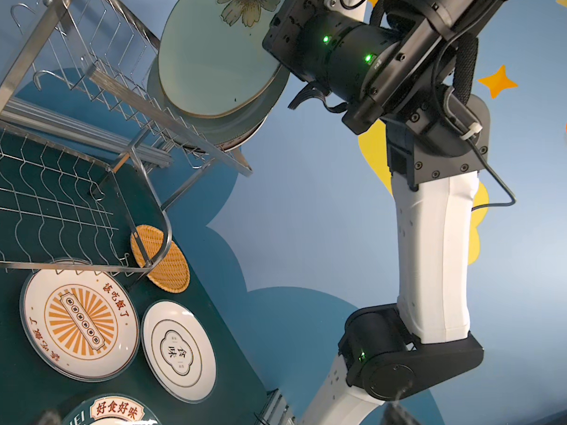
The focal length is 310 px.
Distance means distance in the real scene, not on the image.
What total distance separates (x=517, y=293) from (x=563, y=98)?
35.6cm

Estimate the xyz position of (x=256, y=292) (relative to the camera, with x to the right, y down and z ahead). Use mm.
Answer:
(-79, 208, 847)

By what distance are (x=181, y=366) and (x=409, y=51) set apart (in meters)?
0.560

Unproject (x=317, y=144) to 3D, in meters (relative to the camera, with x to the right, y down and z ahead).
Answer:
(0.076, -0.152, 0.827)

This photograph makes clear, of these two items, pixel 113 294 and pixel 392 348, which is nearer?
pixel 392 348

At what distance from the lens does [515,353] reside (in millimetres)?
728

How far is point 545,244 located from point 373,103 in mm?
635

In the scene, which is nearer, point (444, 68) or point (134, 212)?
point (444, 68)

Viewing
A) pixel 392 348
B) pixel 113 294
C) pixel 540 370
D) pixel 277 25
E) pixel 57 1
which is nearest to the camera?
pixel 57 1

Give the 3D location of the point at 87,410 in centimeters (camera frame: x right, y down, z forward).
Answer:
(-24.9, 23.6, 34.5)

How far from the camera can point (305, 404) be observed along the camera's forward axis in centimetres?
80.9

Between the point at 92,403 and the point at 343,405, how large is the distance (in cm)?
32.9

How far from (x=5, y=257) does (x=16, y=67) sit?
0.274 metres

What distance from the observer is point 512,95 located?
0.751m

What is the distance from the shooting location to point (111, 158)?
70.6cm

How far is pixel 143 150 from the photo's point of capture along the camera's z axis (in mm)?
810

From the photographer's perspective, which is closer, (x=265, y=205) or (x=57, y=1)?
(x=57, y=1)

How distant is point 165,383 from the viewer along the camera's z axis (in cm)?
48.8

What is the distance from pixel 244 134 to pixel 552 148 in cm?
63.2

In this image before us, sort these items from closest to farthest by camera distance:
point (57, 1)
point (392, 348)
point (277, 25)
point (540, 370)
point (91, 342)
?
point (57, 1) < point (277, 25) < point (392, 348) < point (91, 342) < point (540, 370)

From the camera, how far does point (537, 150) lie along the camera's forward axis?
73.8 centimetres

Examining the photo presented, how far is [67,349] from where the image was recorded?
0.379 meters

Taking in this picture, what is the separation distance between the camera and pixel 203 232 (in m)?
0.885
